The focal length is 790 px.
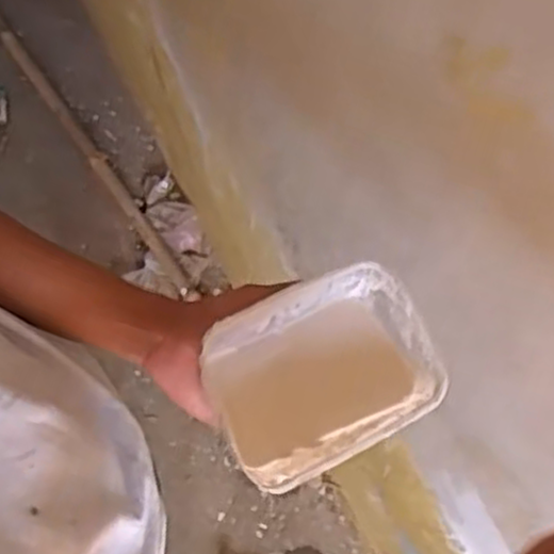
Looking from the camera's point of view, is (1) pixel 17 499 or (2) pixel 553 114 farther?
(2) pixel 553 114

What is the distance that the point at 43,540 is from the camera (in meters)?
0.43

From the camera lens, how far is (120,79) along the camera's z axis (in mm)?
1705

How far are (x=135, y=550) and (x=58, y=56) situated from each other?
1.51 m

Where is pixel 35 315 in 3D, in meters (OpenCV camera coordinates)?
(-0.172, 0.028, 0.550)

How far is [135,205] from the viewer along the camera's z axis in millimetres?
1695

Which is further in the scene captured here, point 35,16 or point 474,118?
point 35,16

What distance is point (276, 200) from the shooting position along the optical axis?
3.488 feet

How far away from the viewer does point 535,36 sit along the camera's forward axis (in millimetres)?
444

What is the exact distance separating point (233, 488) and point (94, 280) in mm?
1000

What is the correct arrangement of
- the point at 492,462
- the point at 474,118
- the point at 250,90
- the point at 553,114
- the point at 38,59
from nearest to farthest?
the point at 553,114, the point at 474,118, the point at 492,462, the point at 250,90, the point at 38,59

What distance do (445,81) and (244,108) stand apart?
46.8 cm

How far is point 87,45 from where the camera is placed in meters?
1.76

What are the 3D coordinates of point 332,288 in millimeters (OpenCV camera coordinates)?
(40, 8, 585)

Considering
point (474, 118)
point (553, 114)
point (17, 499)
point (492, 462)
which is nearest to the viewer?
point (17, 499)

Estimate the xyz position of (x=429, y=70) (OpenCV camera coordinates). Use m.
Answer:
(0.105, -0.143, 0.564)

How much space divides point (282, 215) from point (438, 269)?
422mm

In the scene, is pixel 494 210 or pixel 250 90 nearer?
pixel 494 210

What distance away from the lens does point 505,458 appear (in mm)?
756

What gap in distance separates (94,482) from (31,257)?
16.4 cm

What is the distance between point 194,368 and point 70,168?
1.25 m

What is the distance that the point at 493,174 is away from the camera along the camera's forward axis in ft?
1.79

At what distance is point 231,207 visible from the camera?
1.47 meters
